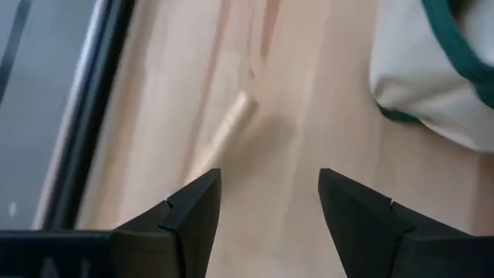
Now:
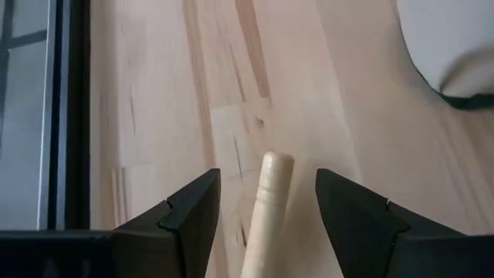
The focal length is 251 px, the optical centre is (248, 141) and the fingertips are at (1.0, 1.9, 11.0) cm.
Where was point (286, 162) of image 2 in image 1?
[252, 104]
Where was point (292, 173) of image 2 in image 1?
[253, 114]
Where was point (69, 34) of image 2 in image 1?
out of view
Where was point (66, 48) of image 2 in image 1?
out of view
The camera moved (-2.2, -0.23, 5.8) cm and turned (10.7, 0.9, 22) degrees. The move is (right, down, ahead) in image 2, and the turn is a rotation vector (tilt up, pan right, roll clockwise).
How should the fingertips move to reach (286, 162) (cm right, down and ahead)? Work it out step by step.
In image 1: (252, 104)
Lens distortion: small
With the camera's turn undone = (252, 104) rotated by (-10.7, -0.9, -22) degrees = (243, 152)
Parallax in x = 243 - 286 = -43 px
Pixels from centre = 243 - 248 = -5 px
Depth = (focal length · move right - pixels from centre · move ahead) / parallax = (251 · (-2.2) - (-5) · 5.8) / (-43) = (-552.2 - (-29)) / (-43) = -523.2 / (-43) = 12.2 cm
Right of the camera = (x - centre x) · depth / focal length = (286 - 248) · 12.2 / 251 = 1.8 cm
Down from the camera = (y - centre y) · depth / focal length = (162 - 141) · 12.2 / 251 = 1.0 cm
From the fingertips = (right, down, depth) - fingertips = (1.8, 1.0, 12.2) - (1.0, 1.9, 11.0) = (0.8, -0.9, 1.2) cm
Would closing now pinch that exact spot? maybe
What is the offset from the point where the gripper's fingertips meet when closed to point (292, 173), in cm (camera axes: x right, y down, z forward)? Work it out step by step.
In image 1: (253, 114)
Lens distortion: small
With the camera's turn undone = (253, 114) rotated by (-10.7, -0.9, -22) degrees = (248, 161)
Parallax in x = 248 - 292 = -44 px
Pixels from centre = 248 - 248 = 0 px
Depth = (focal length · move right - pixels from centre · move ahead) / parallax = (251 · (-2.2) - 0 · 5.8) / (-44) = (-552.2 - 0) / (-44) = -552.2 / (-44) = 12.6 cm
Right of the camera = (x - centre x) · depth / focal length = (292 - 248) · 12.6 / 251 = 2.2 cm
Down from the camera = (y - centre y) · depth / focal length = (173 - 141) · 12.6 / 251 = 1.6 cm
From the fingertips = (right, down, depth) - fingertips = (2.2, 1.6, 12.6) - (1.0, 1.9, 11.0) = (1.2, -0.3, 1.6) cm
Would closing now pinch that exact spot? no
